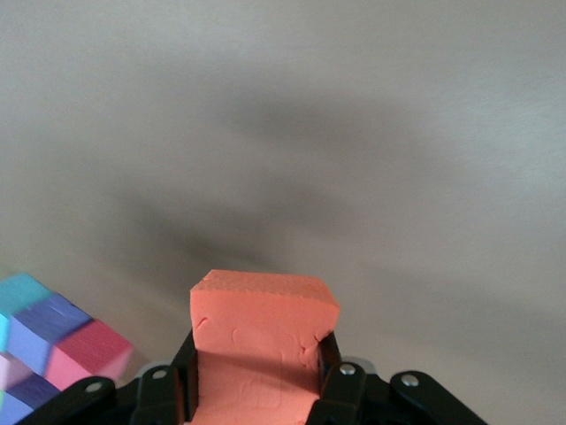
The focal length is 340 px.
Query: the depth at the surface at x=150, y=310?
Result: 40.4 cm.
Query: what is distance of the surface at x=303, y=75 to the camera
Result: 28.0 cm.
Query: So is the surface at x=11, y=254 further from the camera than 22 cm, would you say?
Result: Yes.
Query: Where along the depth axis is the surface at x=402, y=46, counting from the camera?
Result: 25.2 cm.
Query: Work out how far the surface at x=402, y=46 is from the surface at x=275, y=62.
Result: 10.1 cm.
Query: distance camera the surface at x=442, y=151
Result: 26.1 cm.
